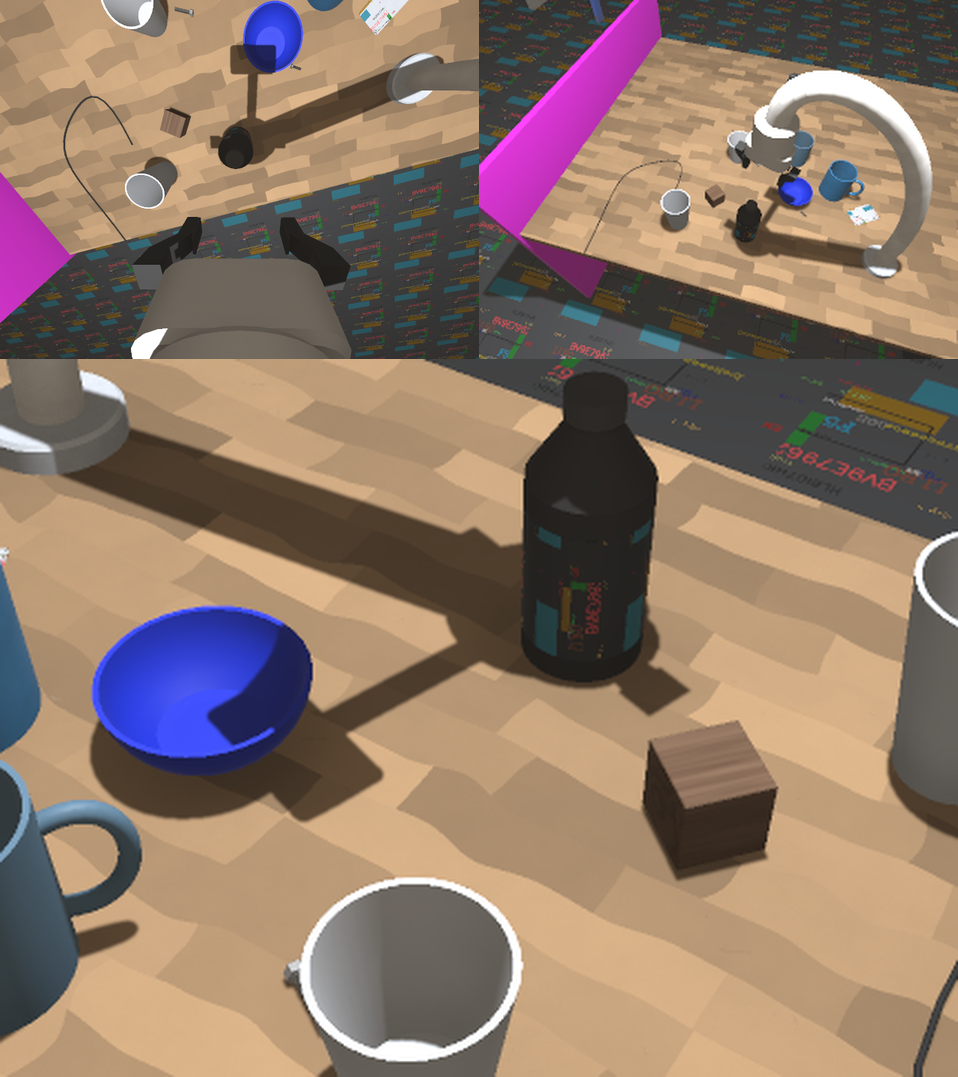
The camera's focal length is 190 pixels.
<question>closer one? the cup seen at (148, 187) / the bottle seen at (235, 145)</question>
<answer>Looks like the bottle.</answer>
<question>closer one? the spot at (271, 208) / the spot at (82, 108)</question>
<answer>Looks like the spot at (82, 108).</answer>
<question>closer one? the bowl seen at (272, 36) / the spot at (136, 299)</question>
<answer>Looks like the bowl seen at (272, 36).</answer>
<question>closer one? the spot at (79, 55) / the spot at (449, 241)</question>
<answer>Looks like the spot at (79, 55).</answer>
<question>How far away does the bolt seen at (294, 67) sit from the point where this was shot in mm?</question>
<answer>383 millimeters.</answer>
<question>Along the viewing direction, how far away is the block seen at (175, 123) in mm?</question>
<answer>About 392 millimeters.</answer>
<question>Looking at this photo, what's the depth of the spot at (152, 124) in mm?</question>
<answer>I'd say 437 millimeters.</answer>
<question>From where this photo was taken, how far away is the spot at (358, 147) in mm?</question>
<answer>Around 447 millimeters.</answer>
